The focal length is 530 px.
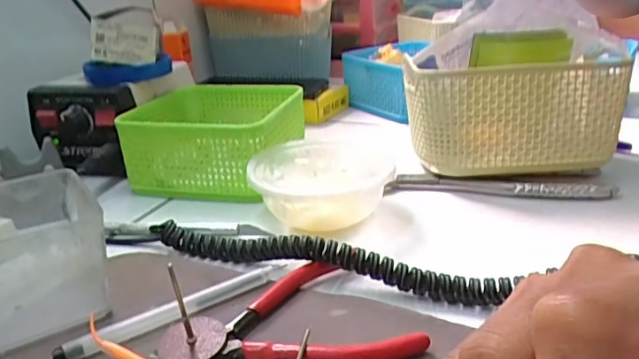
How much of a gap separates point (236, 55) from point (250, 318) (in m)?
0.496

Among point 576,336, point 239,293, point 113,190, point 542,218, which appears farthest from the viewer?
point 113,190

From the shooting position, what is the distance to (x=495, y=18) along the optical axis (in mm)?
399

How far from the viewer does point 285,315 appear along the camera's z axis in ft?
0.939

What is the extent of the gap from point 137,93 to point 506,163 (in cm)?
31.2

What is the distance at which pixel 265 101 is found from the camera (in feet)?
1.691

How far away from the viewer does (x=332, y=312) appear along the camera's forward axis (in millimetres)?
286

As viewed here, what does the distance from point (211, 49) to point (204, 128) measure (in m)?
0.360

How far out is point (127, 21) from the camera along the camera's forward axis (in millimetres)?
454

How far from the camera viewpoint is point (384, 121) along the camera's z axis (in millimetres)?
599

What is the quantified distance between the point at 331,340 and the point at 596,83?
27.1cm

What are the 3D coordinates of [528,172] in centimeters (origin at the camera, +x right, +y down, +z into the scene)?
(16.3, -0.5, 41.6)

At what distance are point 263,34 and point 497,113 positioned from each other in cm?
37.5

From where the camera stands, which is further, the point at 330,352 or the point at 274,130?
the point at 274,130

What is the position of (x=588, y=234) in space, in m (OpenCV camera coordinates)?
(0.188, 0.039, 0.373)

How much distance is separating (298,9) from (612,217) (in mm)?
415

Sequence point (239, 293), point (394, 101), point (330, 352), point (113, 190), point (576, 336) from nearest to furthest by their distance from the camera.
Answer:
point (576, 336) < point (330, 352) < point (239, 293) < point (113, 190) < point (394, 101)

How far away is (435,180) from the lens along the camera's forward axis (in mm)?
426

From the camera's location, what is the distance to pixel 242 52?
701mm

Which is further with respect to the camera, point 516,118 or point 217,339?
point 516,118

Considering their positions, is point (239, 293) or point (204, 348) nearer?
point (204, 348)

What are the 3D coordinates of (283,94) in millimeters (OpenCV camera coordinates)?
(-34, -80, 501)

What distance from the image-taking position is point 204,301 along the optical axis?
297 millimetres
